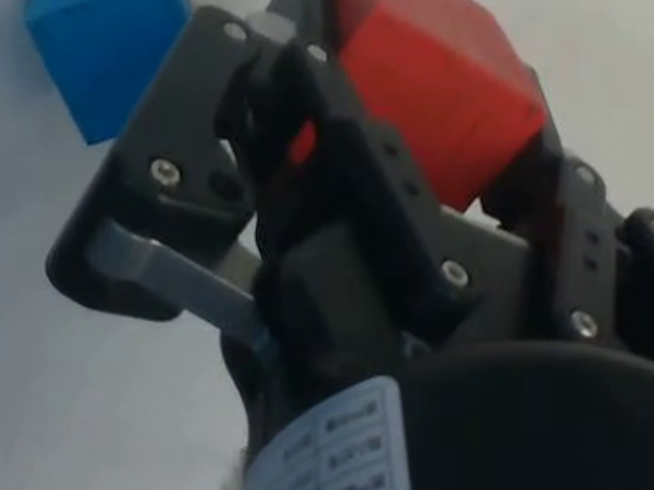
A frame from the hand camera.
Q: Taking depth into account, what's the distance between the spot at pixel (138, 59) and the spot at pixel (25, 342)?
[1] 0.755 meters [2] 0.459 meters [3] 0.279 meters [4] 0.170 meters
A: 4
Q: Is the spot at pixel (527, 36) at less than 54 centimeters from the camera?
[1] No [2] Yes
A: 2
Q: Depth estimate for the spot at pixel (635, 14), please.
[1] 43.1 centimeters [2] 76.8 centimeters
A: 1
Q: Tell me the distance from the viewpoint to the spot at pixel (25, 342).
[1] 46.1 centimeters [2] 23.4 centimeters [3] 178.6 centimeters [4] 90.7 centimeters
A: 1
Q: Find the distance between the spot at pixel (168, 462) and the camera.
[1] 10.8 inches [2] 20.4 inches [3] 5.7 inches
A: 2
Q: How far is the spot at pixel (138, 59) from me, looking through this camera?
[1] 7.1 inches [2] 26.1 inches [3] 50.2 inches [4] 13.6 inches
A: 4
